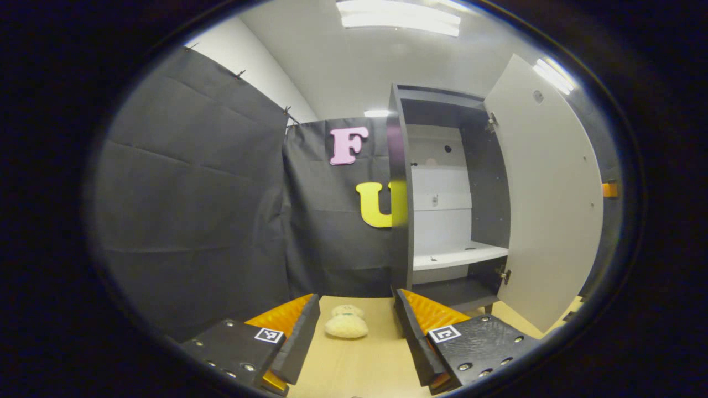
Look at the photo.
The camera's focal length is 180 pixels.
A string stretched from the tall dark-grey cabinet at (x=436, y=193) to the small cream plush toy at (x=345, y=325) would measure 16.4 cm.
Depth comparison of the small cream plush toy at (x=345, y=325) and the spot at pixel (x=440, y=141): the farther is the spot at pixel (x=440, y=141).
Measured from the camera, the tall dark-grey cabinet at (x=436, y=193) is 16.9 cm away.
